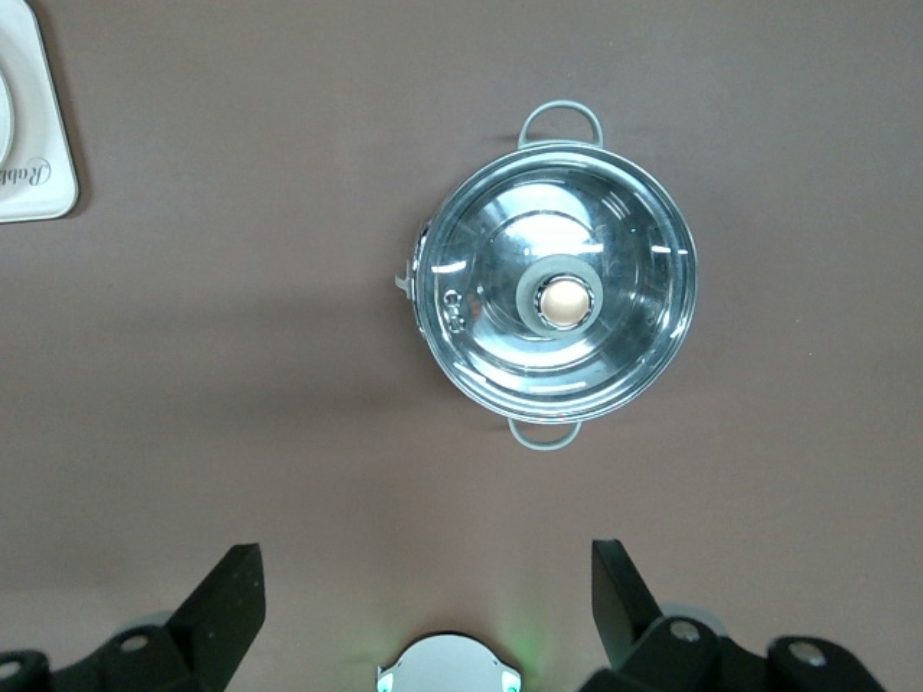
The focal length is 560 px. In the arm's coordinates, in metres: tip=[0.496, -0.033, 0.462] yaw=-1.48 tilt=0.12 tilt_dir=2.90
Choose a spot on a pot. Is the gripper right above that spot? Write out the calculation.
Pot: pixel (550, 281)
Going straight down, the gripper lands at: (464, 323)
Gap right in the picture ≈ 0.069 m
Gap up in the picture ≈ 0.046 m
Picture right, in the arm's axes = (cos(yaw), sin(yaw)) = (cos(-1.48), sin(-1.48)) = (0.091, -0.996)
Picture up, in the arm's axes = (-sin(yaw), cos(yaw)) = (0.996, 0.091)
Move = gap right × picture right + gap up × picture up = 0.069 × (0.091, -0.996) + 0.046 × (0.996, 0.091) = (0.052, -0.065) m
Target = tip + move = (0.496, -0.033) + (0.052, -0.065) = (0.548, -0.098) m
Distance to move = √(0.052² + (-0.065)²) = 0.083 m
Lined up (within 0.02 m)? 0.083 ≥ 0.02, so no
